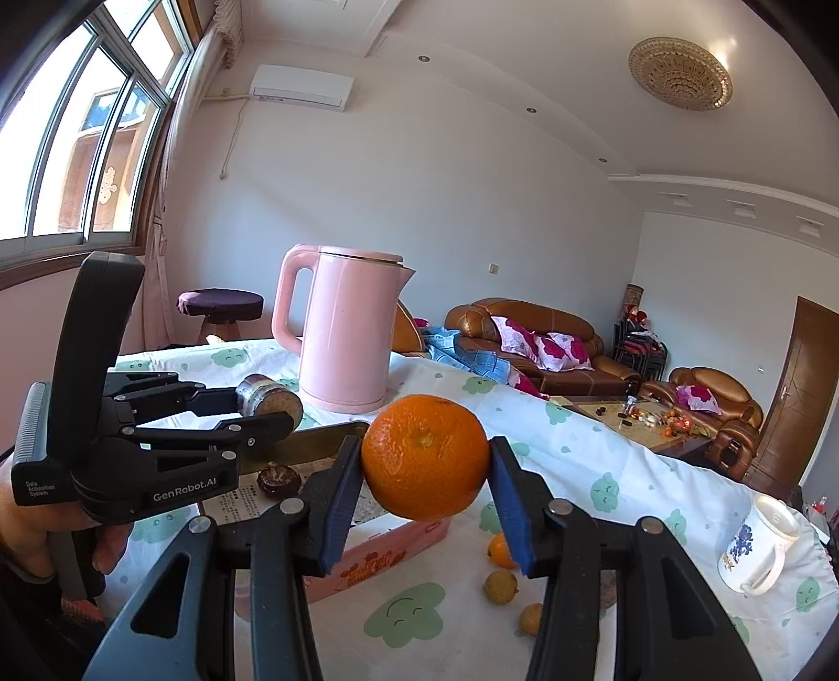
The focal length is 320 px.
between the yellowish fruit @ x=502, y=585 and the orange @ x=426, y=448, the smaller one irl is the yellowish fruit.
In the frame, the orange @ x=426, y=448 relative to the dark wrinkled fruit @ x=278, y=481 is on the right.
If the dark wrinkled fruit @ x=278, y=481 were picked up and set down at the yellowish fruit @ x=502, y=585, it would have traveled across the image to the right.
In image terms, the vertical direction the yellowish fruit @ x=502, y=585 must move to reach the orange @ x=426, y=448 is up.
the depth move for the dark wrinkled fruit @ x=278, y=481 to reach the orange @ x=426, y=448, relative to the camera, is closer
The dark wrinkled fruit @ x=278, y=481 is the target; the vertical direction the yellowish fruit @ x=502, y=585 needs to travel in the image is up.
